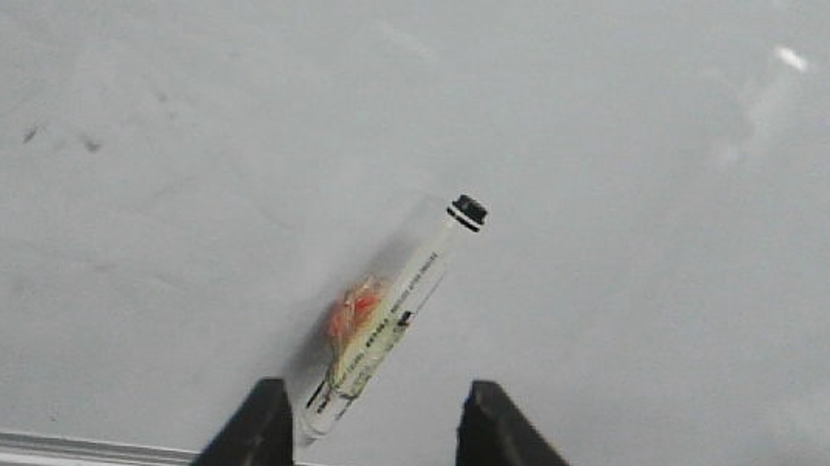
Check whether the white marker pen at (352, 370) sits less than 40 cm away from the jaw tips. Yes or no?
yes
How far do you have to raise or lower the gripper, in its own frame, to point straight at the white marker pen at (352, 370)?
down 9.5 cm
